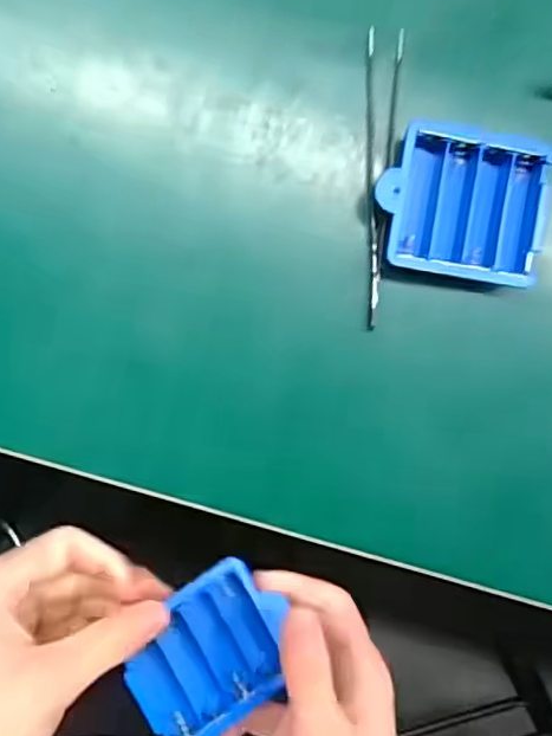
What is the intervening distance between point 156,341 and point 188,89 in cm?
11.5

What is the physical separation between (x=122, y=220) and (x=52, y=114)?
0.06 m

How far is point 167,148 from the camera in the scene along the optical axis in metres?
0.33

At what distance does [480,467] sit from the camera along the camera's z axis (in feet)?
1.17

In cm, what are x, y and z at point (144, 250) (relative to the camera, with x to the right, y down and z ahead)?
(-6.0, -5.4, 33.1)

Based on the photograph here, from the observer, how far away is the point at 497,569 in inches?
13.88

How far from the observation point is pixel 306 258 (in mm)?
336

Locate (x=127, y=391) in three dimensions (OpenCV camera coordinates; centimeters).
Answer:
(-7.0, 1.1, 33.8)

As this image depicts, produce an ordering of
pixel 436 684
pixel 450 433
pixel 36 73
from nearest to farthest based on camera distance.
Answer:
pixel 36 73
pixel 450 433
pixel 436 684

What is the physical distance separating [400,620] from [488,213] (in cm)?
101.4

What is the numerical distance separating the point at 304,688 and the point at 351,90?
26.4cm

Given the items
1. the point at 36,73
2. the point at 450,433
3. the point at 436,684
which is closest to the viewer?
the point at 36,73

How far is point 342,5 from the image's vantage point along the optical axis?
12.94 inches

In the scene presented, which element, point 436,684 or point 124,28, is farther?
point 436,684

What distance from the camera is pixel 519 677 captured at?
1087 mm

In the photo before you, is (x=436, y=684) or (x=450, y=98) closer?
(x=450, y=98)

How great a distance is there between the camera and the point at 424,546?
13.86 inches

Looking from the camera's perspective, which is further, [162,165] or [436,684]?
[436,684]

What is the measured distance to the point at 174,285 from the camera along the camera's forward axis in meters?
0.34

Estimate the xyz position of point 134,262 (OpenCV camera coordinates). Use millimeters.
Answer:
(-65, -49, 331)

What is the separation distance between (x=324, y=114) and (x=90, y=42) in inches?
4.31

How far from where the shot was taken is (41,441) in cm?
33.2

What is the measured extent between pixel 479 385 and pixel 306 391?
8.5cm
